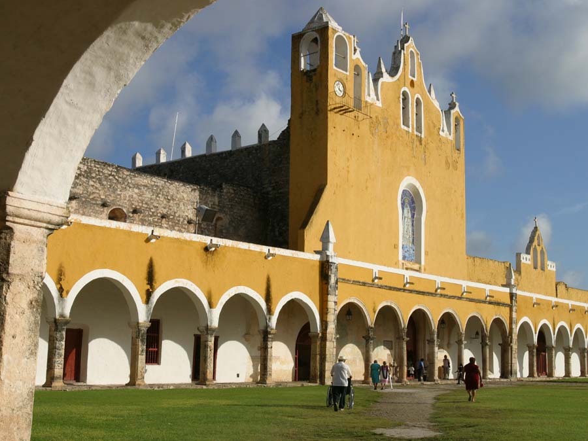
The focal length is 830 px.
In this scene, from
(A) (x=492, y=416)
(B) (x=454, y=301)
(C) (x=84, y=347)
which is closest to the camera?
(A) (x=492, y=416)

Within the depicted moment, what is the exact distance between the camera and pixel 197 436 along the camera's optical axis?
968 centimetres

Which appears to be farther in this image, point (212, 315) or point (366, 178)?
point (366, 178)

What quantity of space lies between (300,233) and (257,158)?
4.45 metres

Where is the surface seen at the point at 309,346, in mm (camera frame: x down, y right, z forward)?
(3875, 483, 25517)

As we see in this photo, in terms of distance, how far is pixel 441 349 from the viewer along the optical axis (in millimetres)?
31629

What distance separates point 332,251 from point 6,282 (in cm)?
1962

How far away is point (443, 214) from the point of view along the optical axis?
32.0 metres

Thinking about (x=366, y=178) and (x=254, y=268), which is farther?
(x=366, y=178)

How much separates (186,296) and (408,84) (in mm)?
13048

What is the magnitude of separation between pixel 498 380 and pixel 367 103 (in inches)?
467

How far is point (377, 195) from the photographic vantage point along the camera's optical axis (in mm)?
28048

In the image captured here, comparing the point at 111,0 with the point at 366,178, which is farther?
the point at 366,178

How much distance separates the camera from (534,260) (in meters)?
41.3

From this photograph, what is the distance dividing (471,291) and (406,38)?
981 centimetres

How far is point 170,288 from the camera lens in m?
19.4

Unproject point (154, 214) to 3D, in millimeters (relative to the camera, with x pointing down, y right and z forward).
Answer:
(-172, -3865, 22889)

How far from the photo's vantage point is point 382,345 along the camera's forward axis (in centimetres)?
2846

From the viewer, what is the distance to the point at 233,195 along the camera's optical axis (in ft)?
85.8

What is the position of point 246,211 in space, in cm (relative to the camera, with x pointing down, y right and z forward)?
(-30, -152, 2644)

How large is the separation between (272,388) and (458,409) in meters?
6.55

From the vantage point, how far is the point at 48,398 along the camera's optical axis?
45.4 ft

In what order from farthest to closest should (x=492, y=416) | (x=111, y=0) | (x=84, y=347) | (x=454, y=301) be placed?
(x=454, y=301) → (x=84, y=347) → (x=492, y=416) → (x=111, y=0)
